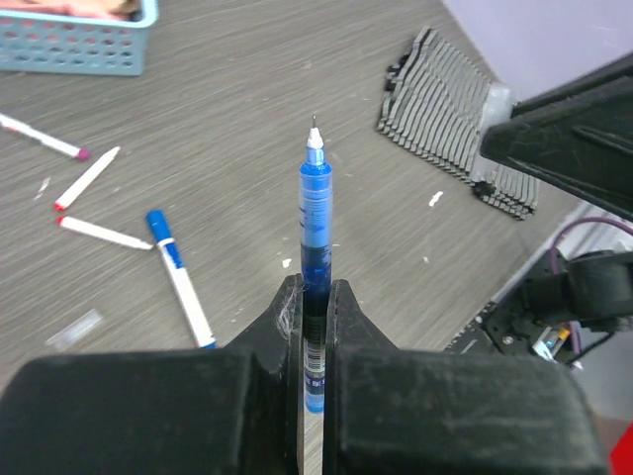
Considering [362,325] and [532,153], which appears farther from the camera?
[532,153]

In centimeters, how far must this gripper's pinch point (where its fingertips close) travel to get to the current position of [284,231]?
28.4

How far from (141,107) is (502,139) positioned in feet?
1.227

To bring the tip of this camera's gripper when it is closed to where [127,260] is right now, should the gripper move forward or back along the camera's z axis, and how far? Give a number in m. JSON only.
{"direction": "forward", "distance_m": 0.212}

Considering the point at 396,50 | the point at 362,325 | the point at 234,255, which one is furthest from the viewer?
the point at 396,50

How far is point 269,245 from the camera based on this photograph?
16.50 inches

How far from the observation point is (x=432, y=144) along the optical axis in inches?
21.50

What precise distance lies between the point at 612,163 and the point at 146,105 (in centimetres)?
41.2

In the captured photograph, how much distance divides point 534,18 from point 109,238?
27.86 inches

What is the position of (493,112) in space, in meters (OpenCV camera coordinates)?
(0.079, -0.057, 0.172)

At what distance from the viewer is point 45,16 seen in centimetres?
31.6

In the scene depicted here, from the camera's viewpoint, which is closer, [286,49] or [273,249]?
[273,249]

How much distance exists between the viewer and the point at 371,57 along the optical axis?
0.560 metres

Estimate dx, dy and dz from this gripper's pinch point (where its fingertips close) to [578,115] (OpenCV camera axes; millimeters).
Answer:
(107, -67, 4)

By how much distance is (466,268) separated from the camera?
0.512m

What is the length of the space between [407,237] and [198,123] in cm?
28.5

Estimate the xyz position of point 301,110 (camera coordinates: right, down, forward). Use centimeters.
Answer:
(-2.0, -16.2, 48.7)

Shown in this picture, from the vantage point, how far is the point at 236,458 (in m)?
0.032

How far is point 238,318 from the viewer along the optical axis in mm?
385

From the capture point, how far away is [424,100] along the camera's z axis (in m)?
0.560

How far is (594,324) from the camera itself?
1.398ft

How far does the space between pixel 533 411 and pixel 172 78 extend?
18.94 inches

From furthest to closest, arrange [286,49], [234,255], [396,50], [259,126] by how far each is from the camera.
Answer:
[396,50]
[286,49]
[259,126]
[234,255]

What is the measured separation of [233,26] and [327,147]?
0.639ft

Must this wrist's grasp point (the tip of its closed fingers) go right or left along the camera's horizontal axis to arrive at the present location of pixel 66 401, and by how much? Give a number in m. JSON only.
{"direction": "left", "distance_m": 0.019}

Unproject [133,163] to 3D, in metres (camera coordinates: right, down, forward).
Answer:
(-0.186, -0.077, 0.390)

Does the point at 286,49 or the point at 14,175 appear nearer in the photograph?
the point at 14,175
